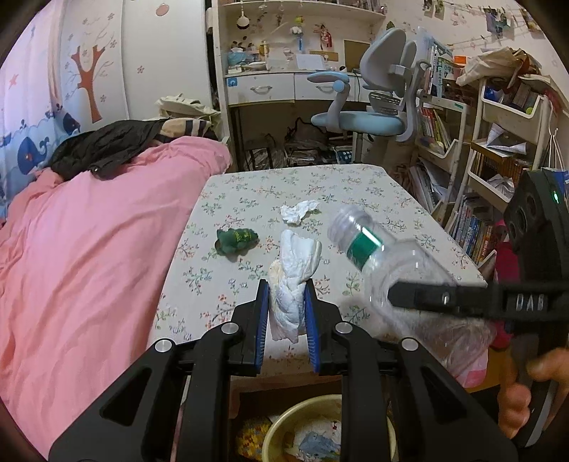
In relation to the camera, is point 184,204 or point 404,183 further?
point 404,183

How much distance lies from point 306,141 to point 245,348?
5.835 feet

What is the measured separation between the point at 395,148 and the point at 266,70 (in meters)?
0.88

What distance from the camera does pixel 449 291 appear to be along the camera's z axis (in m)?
0.09

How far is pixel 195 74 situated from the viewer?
96.3 cm

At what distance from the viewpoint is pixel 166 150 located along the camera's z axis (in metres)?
0.68

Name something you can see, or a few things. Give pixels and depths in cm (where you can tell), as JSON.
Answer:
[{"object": "floral table", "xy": [355, 184], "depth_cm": 51.8}, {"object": "small green toy frog", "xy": [236, 240], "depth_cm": 32.4}, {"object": "round bin", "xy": [328, 427]}, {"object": "crumpled white tissue wad", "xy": [295, 274], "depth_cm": 11.3}, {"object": "pink duvet", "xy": [89, 248]}, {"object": "desk chair", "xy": [363, 116], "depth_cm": 75.0}]

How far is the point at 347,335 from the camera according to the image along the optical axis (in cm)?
7.3

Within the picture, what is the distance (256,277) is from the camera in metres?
0.29

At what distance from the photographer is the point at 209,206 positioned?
1.497 feet

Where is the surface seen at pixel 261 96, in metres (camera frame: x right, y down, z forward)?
(-0.129, -0.814, 1.149)

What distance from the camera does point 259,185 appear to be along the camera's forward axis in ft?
1.74

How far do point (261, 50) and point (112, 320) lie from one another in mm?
1902

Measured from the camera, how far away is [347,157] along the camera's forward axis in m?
1.56

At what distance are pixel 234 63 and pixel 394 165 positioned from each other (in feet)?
4.07

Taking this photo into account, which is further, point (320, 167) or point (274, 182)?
point (320, 167)

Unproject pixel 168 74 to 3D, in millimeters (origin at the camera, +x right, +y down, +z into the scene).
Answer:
(-688, -934, 922)

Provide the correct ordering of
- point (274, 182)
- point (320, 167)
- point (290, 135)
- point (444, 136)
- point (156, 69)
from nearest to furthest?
point (274, 182)
point (320, 167)
point (444, 136)
point (156, 69)
point (290, 135)
